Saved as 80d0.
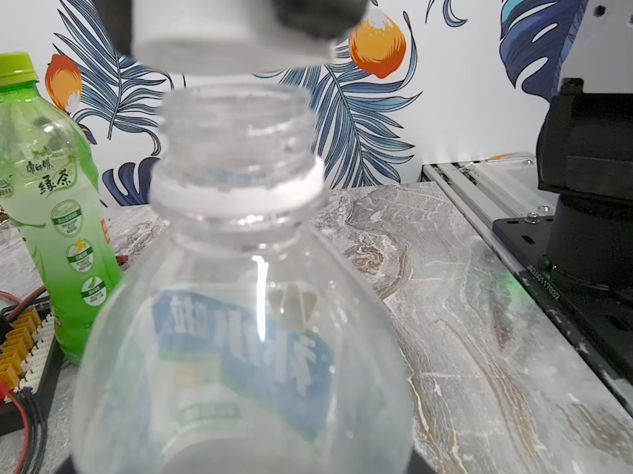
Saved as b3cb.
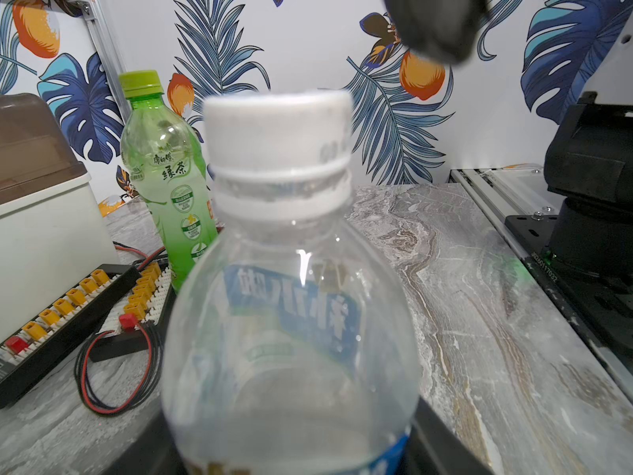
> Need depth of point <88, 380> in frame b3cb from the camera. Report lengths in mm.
Somewhere near 223 mm.
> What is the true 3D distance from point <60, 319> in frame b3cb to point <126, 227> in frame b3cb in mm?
approx 260 mm
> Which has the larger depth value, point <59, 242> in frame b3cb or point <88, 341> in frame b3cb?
I think point <59, 242> in frame b3cb.
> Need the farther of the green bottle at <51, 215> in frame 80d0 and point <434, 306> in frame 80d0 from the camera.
Point <434, 306> in frame 80d0 is more distant.
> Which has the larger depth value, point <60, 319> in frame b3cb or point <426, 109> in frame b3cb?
It would be point <426, 109> in frame b3cb.
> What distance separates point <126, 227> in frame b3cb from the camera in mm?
It's about 472 mm away.
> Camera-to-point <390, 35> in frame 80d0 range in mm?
Approximately 539 mm.
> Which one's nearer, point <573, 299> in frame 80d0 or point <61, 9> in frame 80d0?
Point <573, 299> in frame 80d0, I think.
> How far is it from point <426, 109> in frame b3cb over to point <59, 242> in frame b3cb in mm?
Approximately 605 mm.
